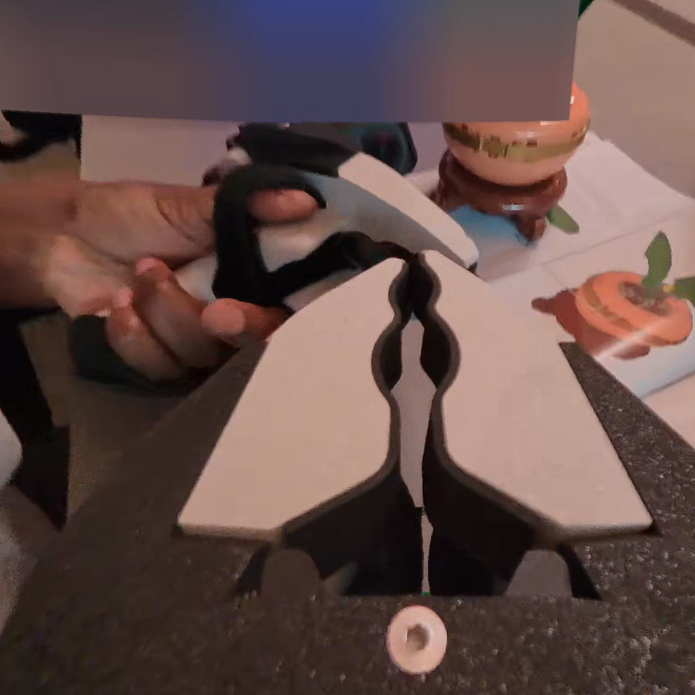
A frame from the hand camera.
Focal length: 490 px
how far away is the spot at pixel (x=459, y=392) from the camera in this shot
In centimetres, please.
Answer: Approximately 8.3 cm.
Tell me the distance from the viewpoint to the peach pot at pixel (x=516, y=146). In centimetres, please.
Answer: Approximately 22.7 cm.
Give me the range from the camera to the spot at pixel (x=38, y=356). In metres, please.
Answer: Approximately 0.387 m.
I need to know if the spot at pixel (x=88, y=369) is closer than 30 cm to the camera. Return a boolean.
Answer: True
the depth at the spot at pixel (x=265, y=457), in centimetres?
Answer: Approximately 7.7 cm.
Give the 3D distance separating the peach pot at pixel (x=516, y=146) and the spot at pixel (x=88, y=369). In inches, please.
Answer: Approximately 8.2 in.
